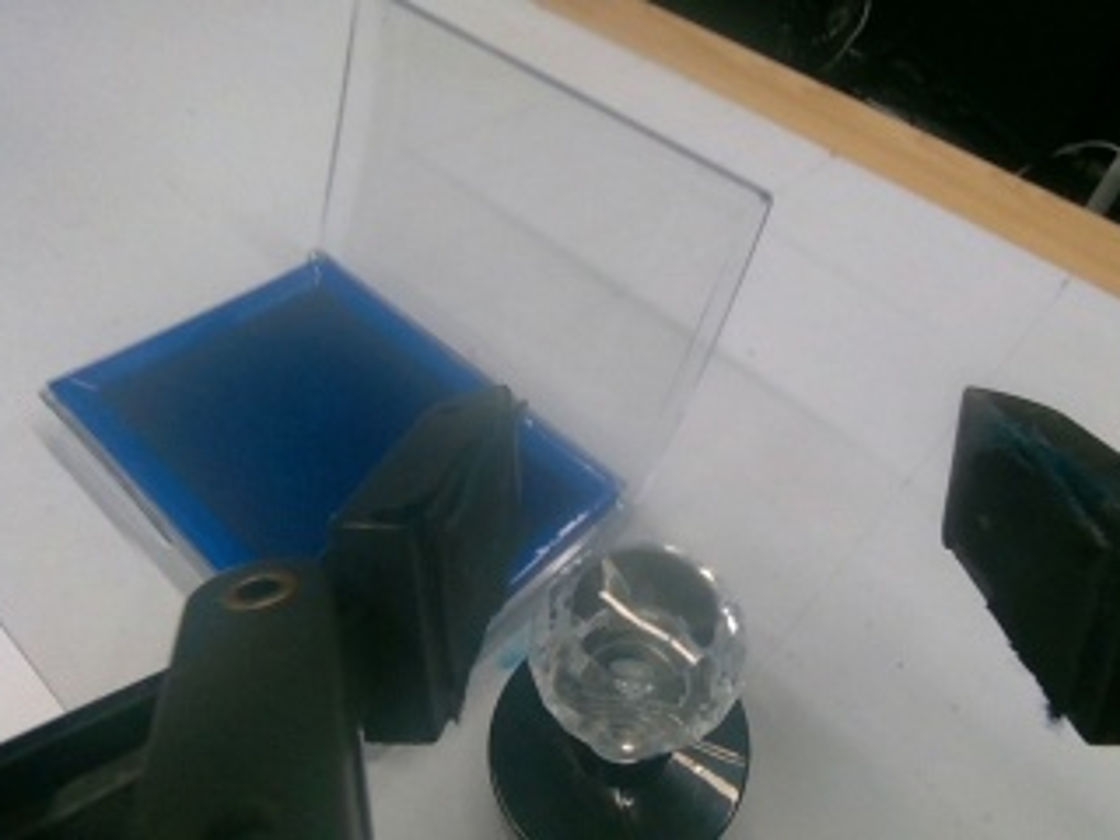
<question>width of the faceted crystal knob seen at (635, 635)? A rough figure will do.</question>
<answer>33 millimetres.</answer>
<question>What depth would a depth sensor at the camera report for the faceted crystal knob seen at (635, 635)? A rough figure will do.</question>
<answer>117 millimetres.</answer>
